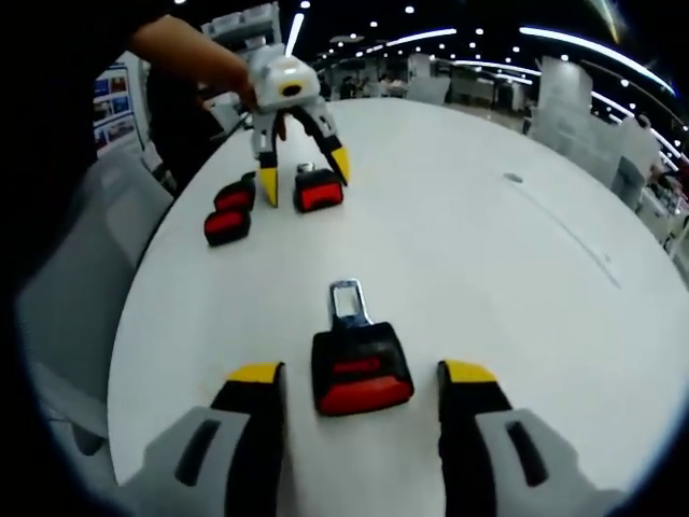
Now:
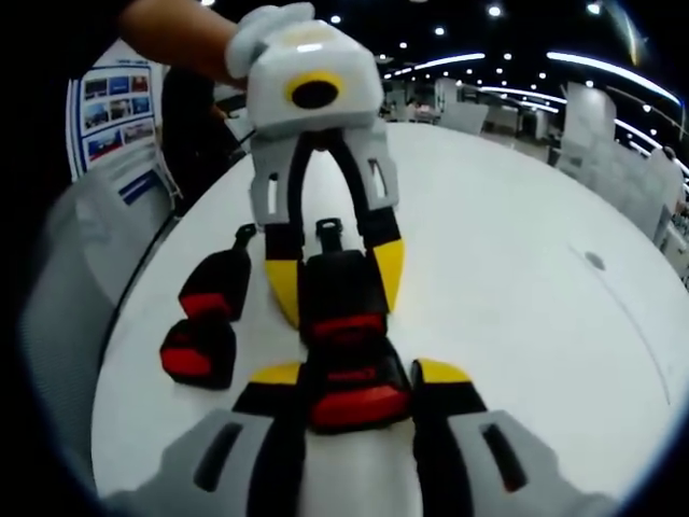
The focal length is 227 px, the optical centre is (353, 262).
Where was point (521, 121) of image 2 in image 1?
[497, 93]
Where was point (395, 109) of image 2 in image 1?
[368, 85]
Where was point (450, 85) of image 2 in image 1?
[423, 60]
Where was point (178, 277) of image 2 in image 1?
[201, 207]
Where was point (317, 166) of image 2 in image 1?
[295, 136]
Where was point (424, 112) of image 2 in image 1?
[396, 87]
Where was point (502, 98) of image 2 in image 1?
[476, 71]
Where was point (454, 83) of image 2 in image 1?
[427, 58]
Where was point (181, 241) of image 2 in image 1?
[196, 192]
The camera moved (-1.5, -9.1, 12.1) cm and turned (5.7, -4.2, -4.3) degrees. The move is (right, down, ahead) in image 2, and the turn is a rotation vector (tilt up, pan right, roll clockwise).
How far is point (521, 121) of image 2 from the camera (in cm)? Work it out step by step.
Same point in image 1: (497, 93)
Lens distortion: too large to triangulate
Estimated depth ≈ 364.0 cm
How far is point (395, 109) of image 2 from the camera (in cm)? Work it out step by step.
Same point in image 1: (368, 85)
Lens distortion: too large to triangulate
Estimated depth ≈ 428.8 cm
